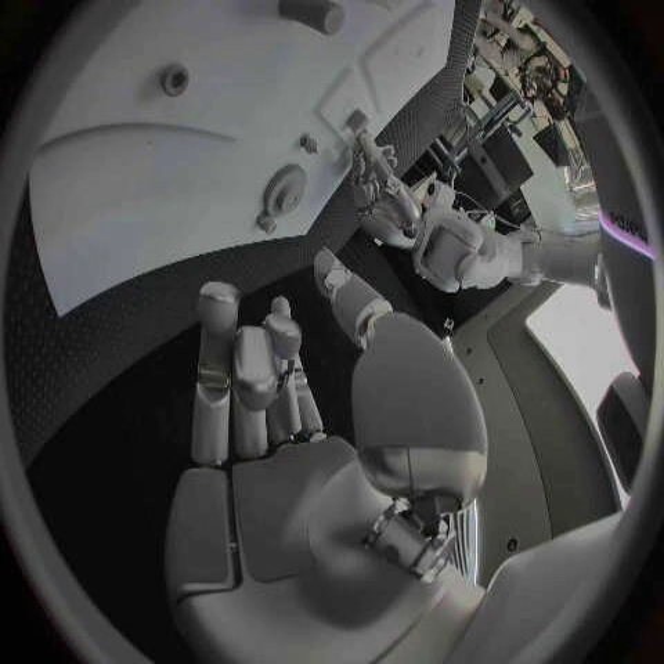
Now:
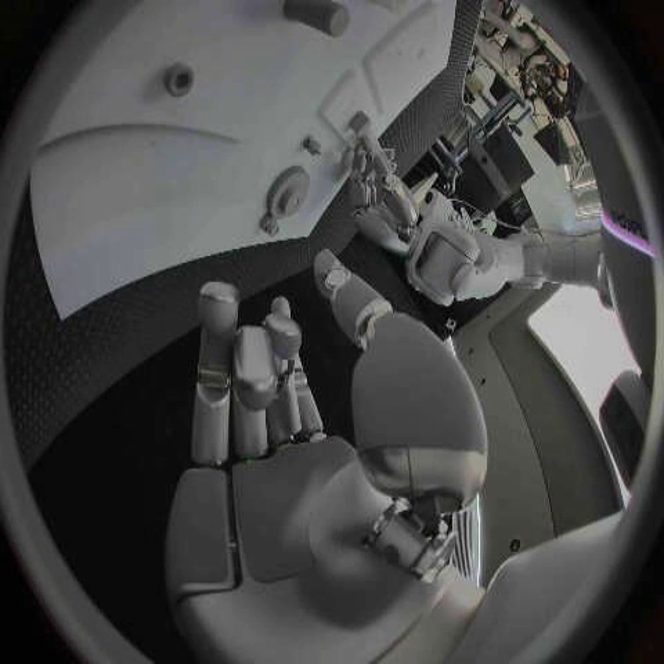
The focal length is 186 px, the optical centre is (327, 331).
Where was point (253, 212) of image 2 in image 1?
[250, 210]
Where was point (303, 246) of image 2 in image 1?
[302, 245]
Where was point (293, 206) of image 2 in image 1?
[291, 204]
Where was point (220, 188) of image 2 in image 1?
[217, 186]
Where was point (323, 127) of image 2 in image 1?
[320, 126]
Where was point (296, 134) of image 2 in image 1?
[293, 133]
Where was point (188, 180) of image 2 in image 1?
[185, 178]
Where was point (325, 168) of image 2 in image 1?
[323, 166]
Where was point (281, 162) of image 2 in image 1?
[278, 160]
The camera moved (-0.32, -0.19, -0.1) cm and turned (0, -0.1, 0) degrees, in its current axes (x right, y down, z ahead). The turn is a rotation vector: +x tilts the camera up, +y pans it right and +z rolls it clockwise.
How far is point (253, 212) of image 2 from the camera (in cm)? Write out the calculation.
Match in image 1: (250, 210)
Lens distortion: too large to triangulate
Estimated depth: about 18.8 cm
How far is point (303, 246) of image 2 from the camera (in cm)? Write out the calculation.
Match in image 1: (302, 245)
Lens distortion: too large to triangulate
Estimated depth: about 41.7 cm
